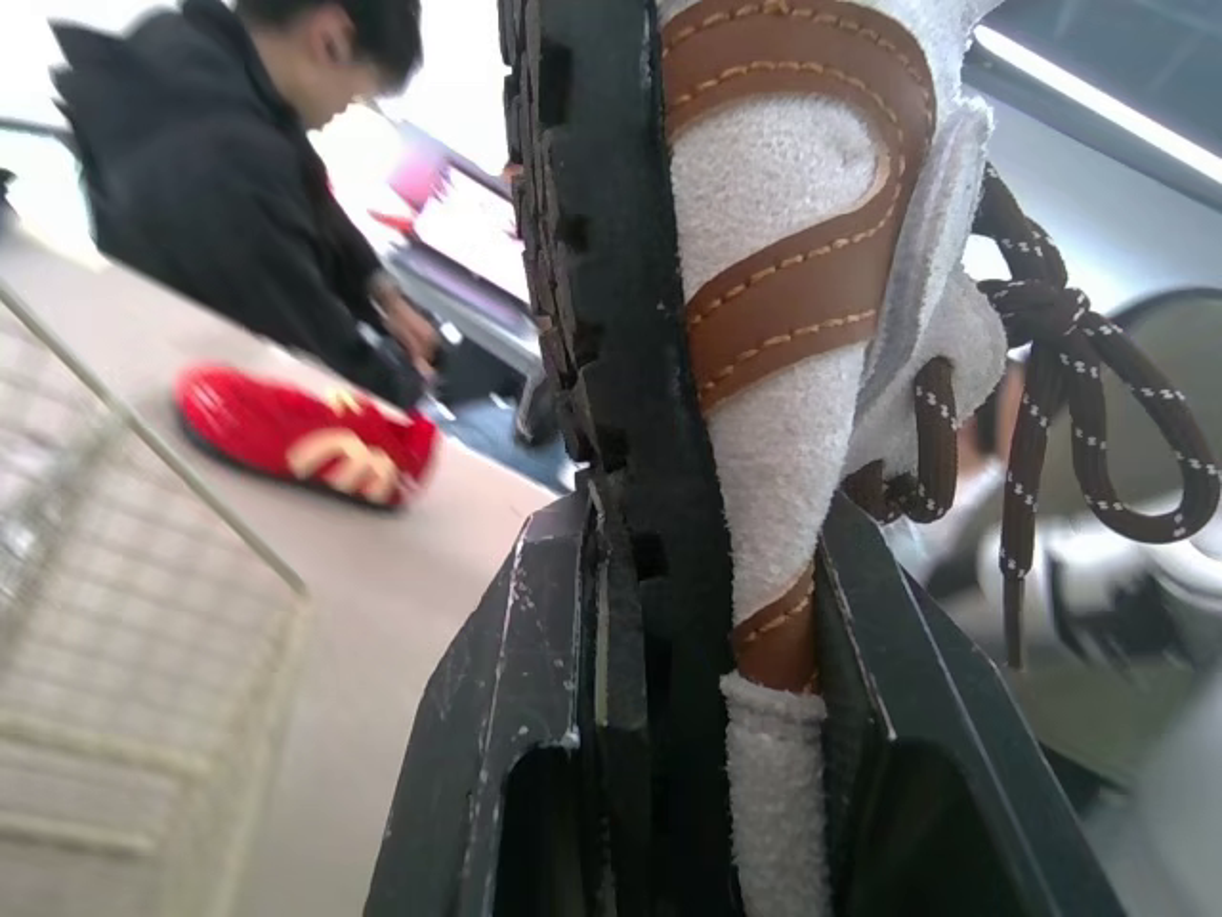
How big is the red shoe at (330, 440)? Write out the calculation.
Real size ≈ 15.6 cm
Endpoints: (177, 395), (431, 470)
Apparent size = sqrt((431 - 177)^2 + (470 - 395)^2) = 265 px
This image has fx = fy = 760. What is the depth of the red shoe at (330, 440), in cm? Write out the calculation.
Depth = focal length * real size / apparent size = 760 * 15.6 / 265 = 44.7 cm
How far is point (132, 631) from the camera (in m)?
0.304
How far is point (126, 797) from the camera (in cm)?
24.9
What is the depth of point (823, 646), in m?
0.063
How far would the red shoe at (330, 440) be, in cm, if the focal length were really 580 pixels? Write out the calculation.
Depth = focal length * real size / apparent size = 580 * 15.6 / 265 = 34.1 cm
